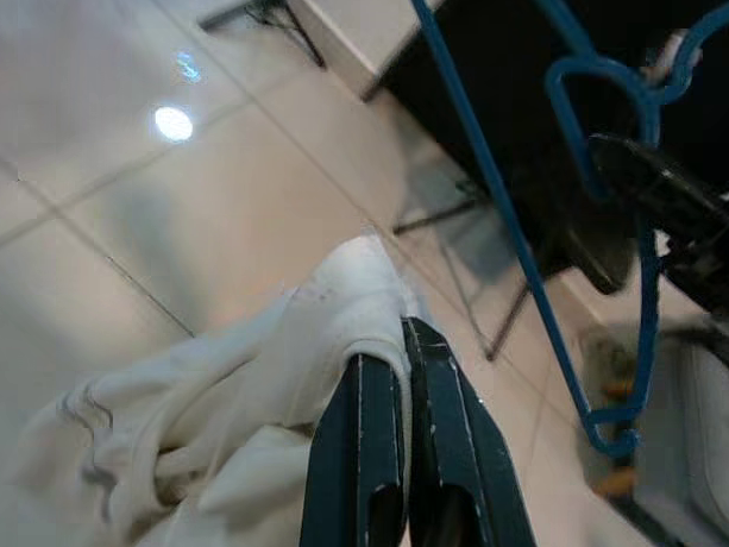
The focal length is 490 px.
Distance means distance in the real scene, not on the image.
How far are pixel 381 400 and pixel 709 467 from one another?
1.25 m

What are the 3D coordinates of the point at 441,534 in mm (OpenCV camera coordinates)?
(10, 35, 64)

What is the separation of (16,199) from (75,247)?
12.2 cm

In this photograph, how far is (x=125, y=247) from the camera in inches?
33.40

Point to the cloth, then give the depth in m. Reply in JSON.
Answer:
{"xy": [253, 395], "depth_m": 0.120}

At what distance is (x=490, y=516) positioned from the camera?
64 millimetres

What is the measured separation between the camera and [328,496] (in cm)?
6.8

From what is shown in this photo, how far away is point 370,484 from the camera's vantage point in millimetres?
67

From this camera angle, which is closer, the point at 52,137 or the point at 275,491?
the point at 275,491

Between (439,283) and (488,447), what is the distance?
123.8 centimetres

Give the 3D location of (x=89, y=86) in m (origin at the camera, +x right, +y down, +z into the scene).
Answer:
(-0.521, -0.356, 0.923)

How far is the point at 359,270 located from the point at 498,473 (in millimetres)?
54

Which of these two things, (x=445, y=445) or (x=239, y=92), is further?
(x=239, y=92)

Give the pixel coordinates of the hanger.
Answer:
(500, 194)

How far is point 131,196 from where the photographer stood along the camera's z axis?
884 mm

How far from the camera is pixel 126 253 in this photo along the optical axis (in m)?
0.85

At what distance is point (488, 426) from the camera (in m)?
0.08

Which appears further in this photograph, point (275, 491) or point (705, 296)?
point (705, 296)

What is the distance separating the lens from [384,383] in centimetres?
8.0
